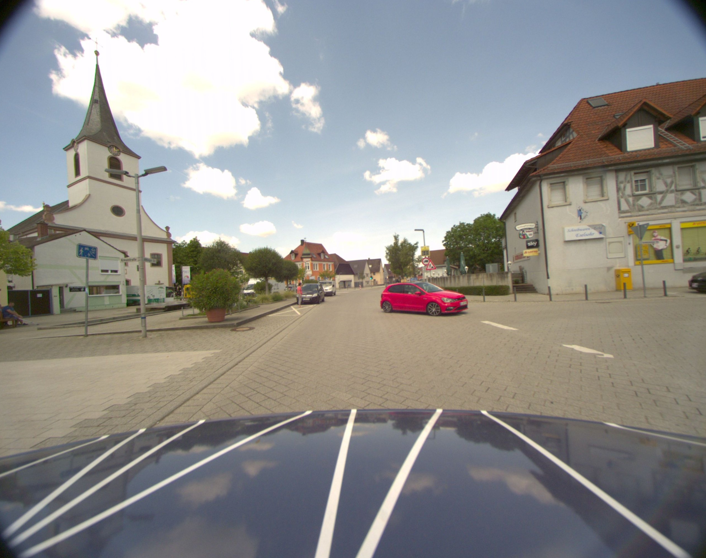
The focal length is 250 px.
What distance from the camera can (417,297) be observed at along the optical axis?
10423 millimetres

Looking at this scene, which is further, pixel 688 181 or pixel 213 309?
pixel 688 181

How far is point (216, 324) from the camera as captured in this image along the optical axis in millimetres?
9649

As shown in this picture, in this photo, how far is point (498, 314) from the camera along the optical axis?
10035 mm

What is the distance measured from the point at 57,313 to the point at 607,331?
36137 millimetres

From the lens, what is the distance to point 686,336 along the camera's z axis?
18.5 feet

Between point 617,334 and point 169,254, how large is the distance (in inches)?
2379

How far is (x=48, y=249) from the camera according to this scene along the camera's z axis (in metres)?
23.1

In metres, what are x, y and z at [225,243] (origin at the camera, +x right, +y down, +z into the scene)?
(-7.21, -2.00, 14.32)

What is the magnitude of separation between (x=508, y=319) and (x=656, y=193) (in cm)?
1431

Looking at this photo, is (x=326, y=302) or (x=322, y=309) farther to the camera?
(x=326, y=302)

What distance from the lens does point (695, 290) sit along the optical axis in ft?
38.5

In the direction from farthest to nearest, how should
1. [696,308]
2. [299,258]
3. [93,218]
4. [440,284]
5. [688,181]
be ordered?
[299,258] → [93,218] → [440,284] → [688,181] → [696,308]

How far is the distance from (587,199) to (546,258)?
158 inches

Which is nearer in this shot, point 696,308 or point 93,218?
point 696,308

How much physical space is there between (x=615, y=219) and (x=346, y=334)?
17666 mm

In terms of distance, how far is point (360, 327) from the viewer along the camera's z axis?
901 centimetres

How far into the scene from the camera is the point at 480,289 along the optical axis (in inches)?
735

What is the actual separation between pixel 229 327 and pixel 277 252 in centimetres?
1344

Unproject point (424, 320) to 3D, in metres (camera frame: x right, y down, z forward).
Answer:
(2.75, 1.60, 9.67)

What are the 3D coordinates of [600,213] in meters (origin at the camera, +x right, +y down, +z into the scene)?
(14.54, -3.87, 14.89)

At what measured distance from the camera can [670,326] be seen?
21.7ft

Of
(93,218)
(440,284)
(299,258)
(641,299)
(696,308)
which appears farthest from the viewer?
(299,258)
